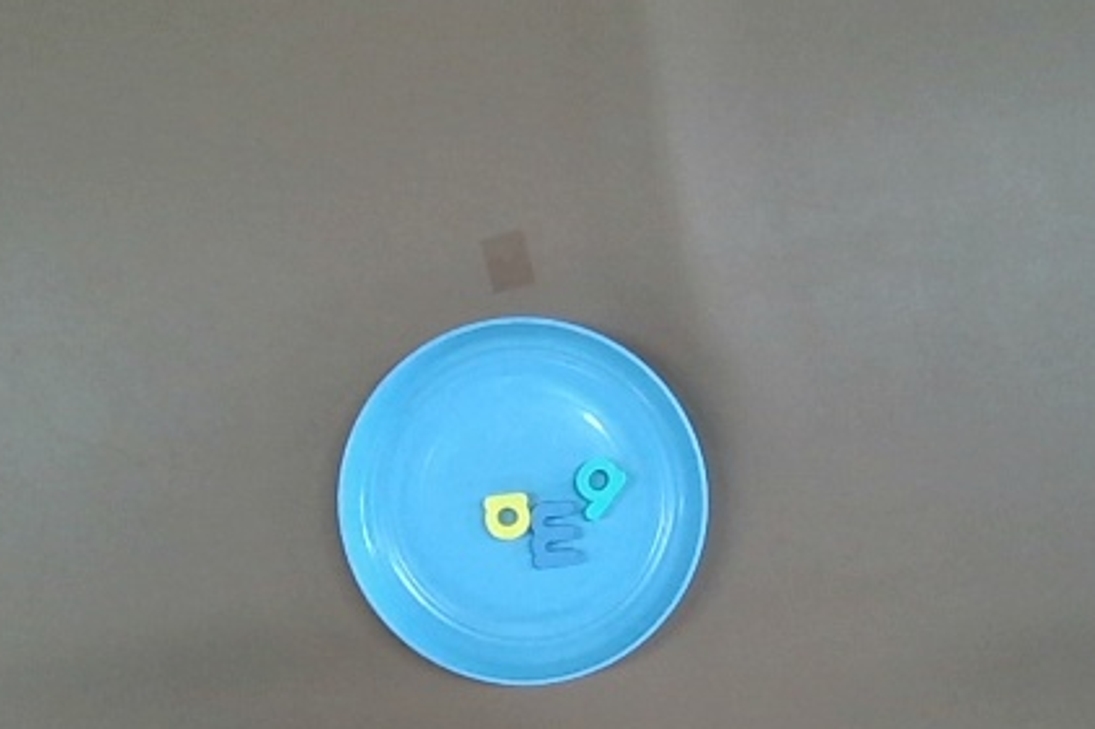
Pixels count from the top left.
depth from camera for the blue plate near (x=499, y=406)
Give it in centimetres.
55.4 cm.
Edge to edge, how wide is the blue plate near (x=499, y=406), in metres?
0.196 m.
